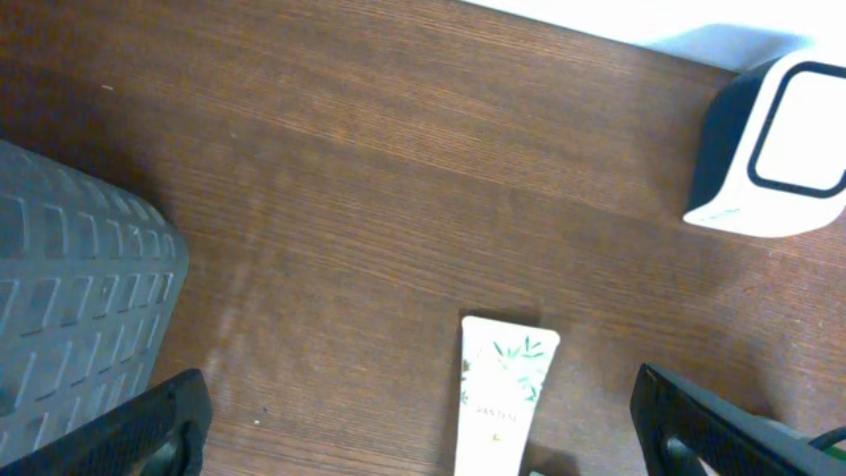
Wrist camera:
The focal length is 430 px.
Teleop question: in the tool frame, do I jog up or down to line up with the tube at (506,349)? down
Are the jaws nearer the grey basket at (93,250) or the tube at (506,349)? grey basket
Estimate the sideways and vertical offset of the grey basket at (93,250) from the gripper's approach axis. left by 6.6 inches; down by 1.1 inches
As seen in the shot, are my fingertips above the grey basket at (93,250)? no
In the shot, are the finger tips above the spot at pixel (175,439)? yes
